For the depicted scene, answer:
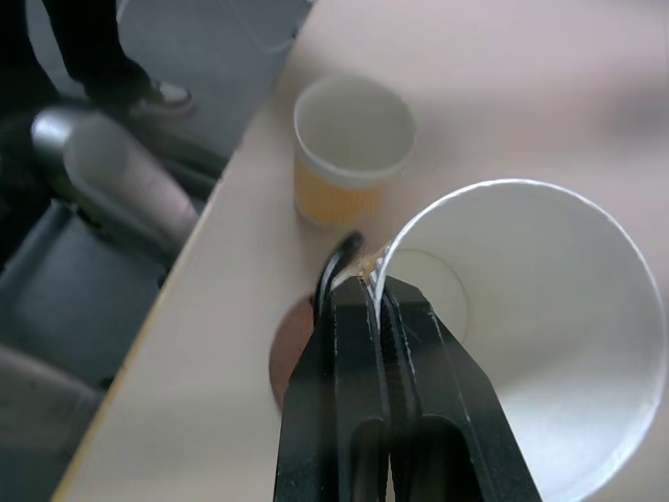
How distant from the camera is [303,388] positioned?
64 millimetres

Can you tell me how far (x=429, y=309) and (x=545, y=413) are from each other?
2.12 inches

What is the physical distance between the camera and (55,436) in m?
0.43

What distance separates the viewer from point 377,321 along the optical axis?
76 mm

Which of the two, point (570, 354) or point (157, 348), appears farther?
point (157, 348)

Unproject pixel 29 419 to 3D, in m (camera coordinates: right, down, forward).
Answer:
(-0.301, 0.167, 0.411)

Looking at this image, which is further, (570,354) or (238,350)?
(238,350)

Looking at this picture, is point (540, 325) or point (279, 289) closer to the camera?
point (540, 325)

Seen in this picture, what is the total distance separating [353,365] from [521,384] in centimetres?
7.4

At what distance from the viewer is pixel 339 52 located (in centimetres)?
37.9

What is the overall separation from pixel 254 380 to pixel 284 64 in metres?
0.27

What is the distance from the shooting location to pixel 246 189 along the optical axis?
0.993 feet

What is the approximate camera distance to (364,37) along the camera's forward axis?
15.45 inches

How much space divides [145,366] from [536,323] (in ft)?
0.71

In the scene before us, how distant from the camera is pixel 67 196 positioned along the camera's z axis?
15.06 inches

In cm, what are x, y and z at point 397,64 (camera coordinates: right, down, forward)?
(6.2, -17.5, 38.6)

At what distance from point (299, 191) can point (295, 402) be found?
0.23m

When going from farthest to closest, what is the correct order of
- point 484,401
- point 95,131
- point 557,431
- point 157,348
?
point 95,131 > point 157,348 > point 557,431 > point 484,401

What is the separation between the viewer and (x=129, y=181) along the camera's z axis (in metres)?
0.40

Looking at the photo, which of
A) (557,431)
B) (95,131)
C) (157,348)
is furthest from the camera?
(95,131)

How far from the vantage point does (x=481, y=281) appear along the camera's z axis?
0.449 ft

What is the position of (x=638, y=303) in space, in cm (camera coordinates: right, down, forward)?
(6.6, 1.1, 8.9)

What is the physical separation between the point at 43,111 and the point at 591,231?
0.44 metres
